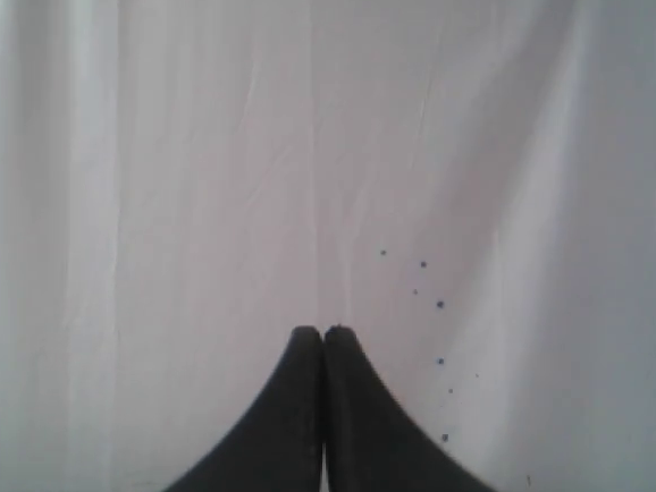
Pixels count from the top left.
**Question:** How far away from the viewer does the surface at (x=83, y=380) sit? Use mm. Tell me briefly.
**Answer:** Estimated at 508mm.

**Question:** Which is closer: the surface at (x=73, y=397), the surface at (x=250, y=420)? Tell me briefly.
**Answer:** Looks like the surface at (x=250, y=420).

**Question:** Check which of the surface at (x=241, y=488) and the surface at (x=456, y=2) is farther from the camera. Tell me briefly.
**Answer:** the surface at (x=456, y=2)

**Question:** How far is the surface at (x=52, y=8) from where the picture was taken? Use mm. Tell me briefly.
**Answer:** About 498mm.

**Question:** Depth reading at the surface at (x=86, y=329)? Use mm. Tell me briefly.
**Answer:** Maybe 508mm.

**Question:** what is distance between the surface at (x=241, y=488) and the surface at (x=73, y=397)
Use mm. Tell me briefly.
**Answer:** Best guess: 507mm.

